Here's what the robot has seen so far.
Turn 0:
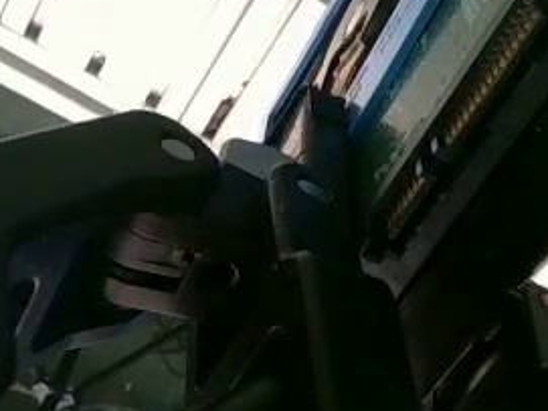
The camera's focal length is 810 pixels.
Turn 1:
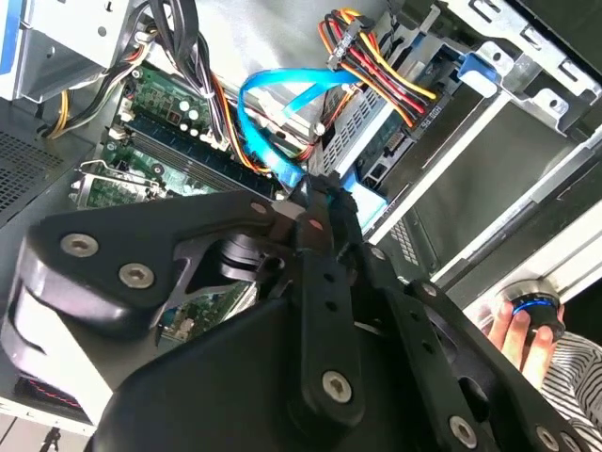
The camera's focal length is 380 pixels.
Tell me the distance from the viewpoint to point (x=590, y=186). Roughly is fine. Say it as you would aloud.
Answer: seventeen centimetres
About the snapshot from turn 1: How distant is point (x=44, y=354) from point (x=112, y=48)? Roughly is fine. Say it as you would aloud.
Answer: thirteen centimetres
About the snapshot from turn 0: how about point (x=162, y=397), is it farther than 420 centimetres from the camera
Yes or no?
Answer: no
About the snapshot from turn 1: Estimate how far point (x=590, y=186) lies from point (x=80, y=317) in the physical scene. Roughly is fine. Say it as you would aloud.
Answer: twenty centimetres
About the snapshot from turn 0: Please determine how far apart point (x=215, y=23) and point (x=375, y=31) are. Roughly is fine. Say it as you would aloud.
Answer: thirty-two centimetres
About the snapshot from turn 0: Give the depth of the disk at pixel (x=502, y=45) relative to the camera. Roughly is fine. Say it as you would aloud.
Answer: eleven centimetres
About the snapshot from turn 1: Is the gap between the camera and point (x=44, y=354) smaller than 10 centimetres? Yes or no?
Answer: yes
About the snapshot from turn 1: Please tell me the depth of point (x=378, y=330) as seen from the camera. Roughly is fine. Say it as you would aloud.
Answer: nine centimetres
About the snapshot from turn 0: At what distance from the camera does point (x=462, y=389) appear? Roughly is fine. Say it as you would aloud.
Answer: twelve centimetres
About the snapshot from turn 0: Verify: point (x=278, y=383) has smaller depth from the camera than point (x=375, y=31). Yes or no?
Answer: yes
